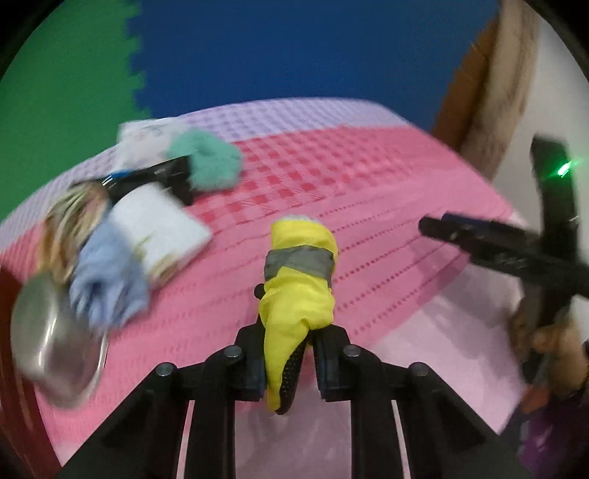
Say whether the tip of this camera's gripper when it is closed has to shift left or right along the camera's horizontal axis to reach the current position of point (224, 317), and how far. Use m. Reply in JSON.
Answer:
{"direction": "left", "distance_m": 0.043}

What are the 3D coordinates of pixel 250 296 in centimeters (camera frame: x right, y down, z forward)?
(-2.8, 2.9, 14.2)

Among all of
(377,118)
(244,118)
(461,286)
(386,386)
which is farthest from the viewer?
(377,118)

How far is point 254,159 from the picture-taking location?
0.23 metres

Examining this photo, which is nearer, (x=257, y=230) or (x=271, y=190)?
(x=257, y=230)

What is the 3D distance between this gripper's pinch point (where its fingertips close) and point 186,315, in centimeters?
6.9

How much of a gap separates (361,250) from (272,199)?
8.7cm

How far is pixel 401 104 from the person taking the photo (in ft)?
1.78

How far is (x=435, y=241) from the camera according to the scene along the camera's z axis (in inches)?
6.83

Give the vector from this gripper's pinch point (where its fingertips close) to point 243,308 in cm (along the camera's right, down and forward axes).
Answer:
(-3.1, 0.1, 0.6)

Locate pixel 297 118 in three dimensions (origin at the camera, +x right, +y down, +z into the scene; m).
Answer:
(0.007, -0.210, 0.316)

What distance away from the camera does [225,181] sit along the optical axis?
193mm

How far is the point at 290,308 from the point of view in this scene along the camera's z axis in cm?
8.9

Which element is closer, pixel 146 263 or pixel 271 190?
pixel 146 263

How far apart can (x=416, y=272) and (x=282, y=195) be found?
129 millimetres

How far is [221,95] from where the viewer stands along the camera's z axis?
332mm

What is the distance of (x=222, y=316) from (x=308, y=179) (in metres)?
0.15

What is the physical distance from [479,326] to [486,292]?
0.04 m

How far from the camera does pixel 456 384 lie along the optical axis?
105mm

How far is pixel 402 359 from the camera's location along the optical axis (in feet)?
0.39

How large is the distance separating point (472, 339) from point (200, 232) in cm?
21.9

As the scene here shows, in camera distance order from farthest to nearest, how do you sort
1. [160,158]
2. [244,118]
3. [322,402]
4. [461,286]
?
[244,118] > [160,158] > [461,286] > [322,402]

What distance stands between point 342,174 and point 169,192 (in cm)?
16.7

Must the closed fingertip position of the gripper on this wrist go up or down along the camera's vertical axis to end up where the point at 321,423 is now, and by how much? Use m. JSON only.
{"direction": "down", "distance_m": 0.060}

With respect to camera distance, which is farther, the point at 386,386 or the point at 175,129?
the point at 175,129

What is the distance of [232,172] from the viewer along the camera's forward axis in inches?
7.74

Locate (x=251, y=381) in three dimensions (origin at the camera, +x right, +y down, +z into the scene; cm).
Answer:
(-1.4, 4.5, 6.9)
